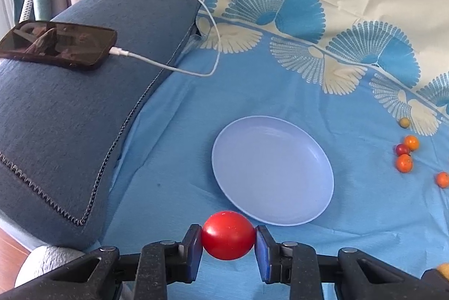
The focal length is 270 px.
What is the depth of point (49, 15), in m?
0.604
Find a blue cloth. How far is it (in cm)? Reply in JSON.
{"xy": [415, 225], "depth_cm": 40.7}
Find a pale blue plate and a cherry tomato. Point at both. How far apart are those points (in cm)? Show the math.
Pale blue plate: pixel (270, 169), depth: about 41.8 cm
Cherry tomato: pixel (228, 235), depth: about 13.2 cm
Difference in the image plane: about 7.0 cm
Depth difference = 41.8 - 13.2 = 28.6 cm
Total distance = sqrt(difference in the image plane^2 + depth difference^2) = sqrt(7.0^2 + 28.6^2) = 29.4 cm
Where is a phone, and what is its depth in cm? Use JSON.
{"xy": [65, 44], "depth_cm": 25.6}
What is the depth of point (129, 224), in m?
0.328
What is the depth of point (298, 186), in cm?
40.7
